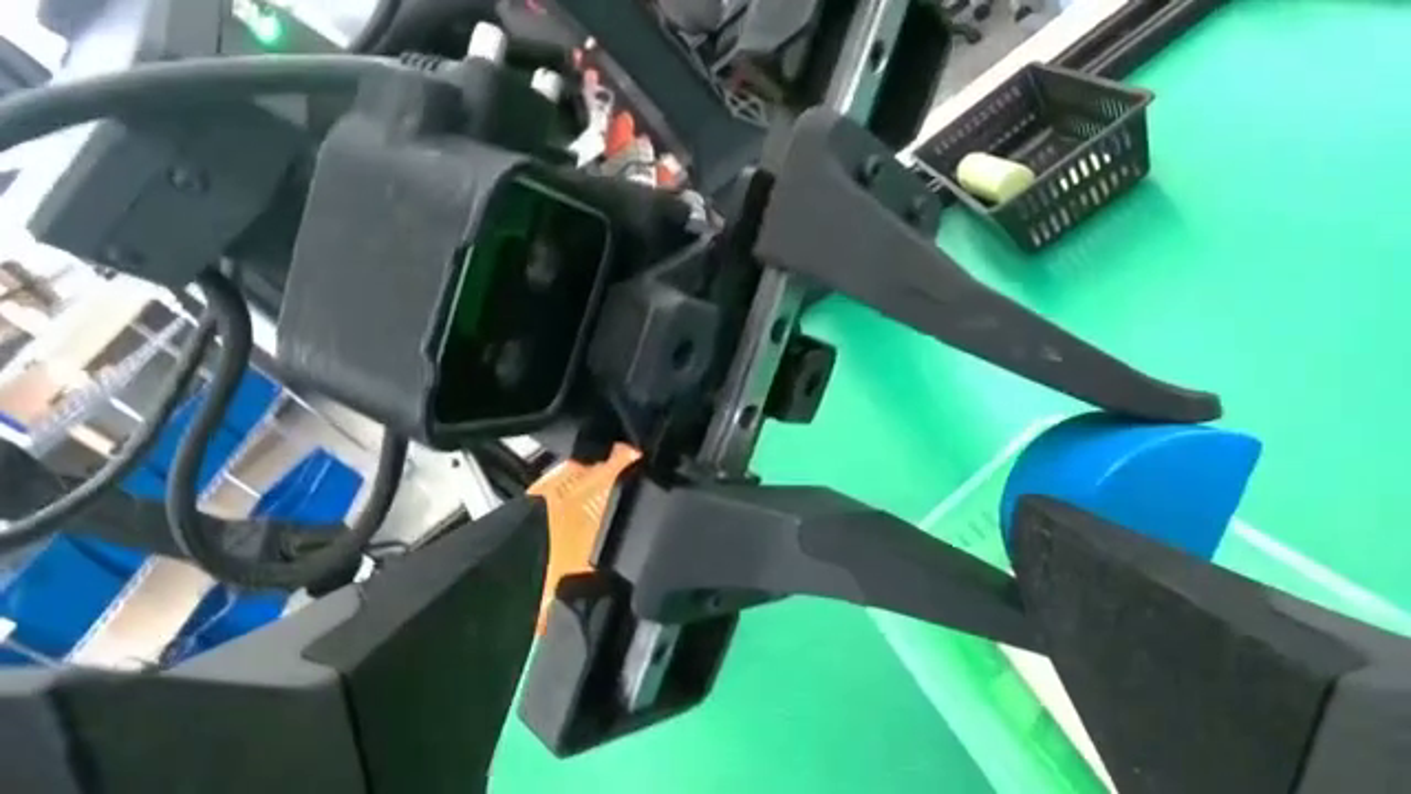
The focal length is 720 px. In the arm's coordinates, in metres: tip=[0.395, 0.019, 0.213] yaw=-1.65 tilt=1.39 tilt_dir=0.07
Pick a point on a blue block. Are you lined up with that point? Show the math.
Blue block: pixel (1154, 475)
Going straight down, the gripper lands at: (867, 610)
Gap right in the picture: about 0.047 m
Gap up in the picture: about -0.003 m
Picture right, in the arm's axes = (cos(yaw), sin(yaw)) = (cos(-1.65), sin(-1.65)) = (-0.079, -0.997)
Picture up, in the arm's axes = (-sin(yaw), cos(yaw)) = (0.997, -0.079)
Move = gap right * picture right + gap up * picture up = 0.047 * (-0.079, -0.997) + (-0.003) * (0.997, -0.079) = (-0.007, -0.047) m
New position = tip + move = (0.395, 0.019) + (-0.007, -0.047) = (0.388, -0.028) m
Distance to move = sqrt((-0.007)^2 + (-0.047)^2) = 0.048 m
Lined up (within 0.02 m)? 0.048 >= 0.02, so no
